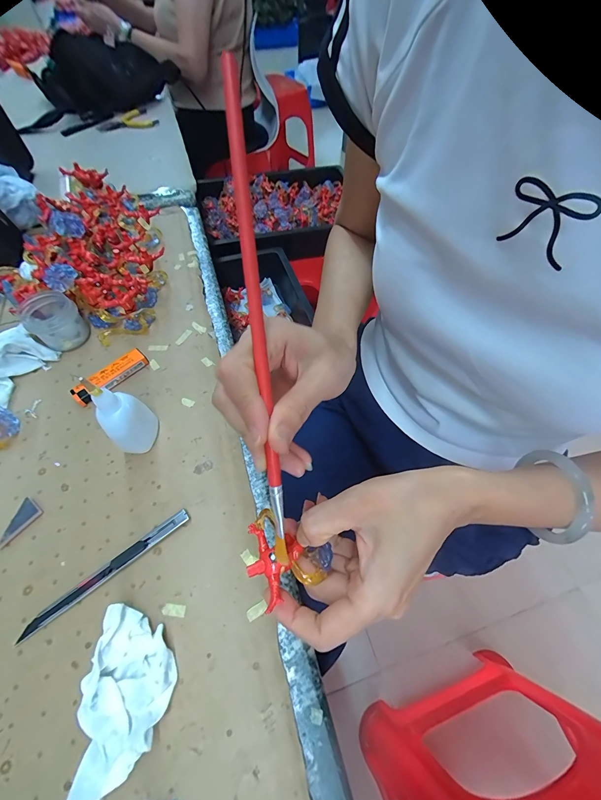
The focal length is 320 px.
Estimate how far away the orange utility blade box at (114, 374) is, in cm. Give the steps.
Edge pixels: (73, 399), (143, 354)
Physical size across the line of sight ≈ 9.0 cm
Size in pixels = √((143 − 73)² + (399 − 354)²) = 83 px
Depth = focal length × physical size / size in pixels = 320 × 9.0 / 83 = 34.7 cm
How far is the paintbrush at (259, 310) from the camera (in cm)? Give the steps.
Edge pixels: (226, 51), (281, 563)
Physical size across the line of sight ≈ 27.4 cm
Size in pixels = √((281 − 226)² + (563 − 51)²) = 515 px
Depth = focal length × physical size / size in pixels = 320 × 27.4 / 515 = 17.0 cm
